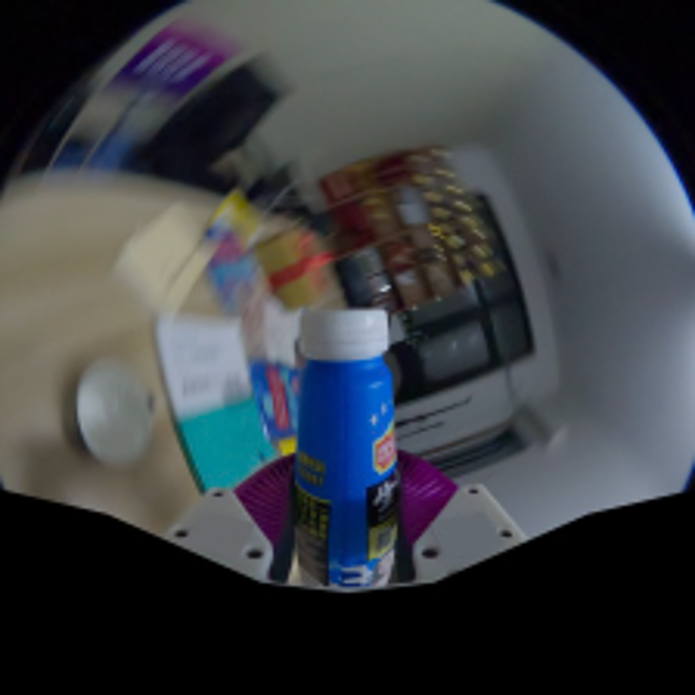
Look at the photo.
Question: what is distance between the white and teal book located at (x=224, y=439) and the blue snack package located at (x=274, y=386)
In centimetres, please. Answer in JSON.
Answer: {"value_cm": 19.8}

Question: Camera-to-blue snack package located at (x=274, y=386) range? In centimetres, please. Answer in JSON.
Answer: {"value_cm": 55.4}

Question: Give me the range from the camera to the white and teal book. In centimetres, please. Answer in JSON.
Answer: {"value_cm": 36.7}

